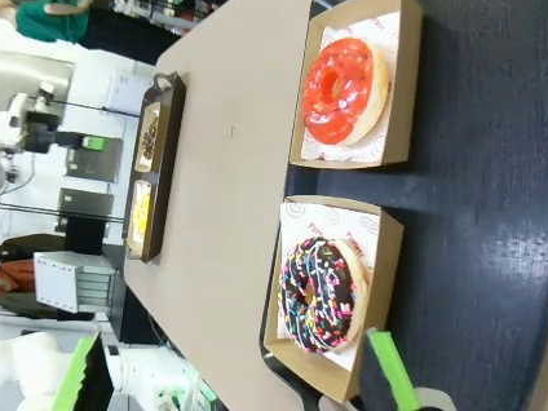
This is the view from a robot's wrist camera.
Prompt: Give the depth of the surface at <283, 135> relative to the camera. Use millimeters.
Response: 531 mm from the camera.

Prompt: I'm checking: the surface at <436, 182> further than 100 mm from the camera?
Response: Yes

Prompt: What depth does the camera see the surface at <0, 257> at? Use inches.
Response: It's roughly 143.7 in from the lens.

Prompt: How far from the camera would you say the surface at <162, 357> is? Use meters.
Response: I'd say 1.044 m.

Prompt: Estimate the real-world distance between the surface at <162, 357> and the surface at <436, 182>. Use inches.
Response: ~35.4 in

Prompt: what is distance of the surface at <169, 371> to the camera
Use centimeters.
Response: Somewhere near 102.0 cm.

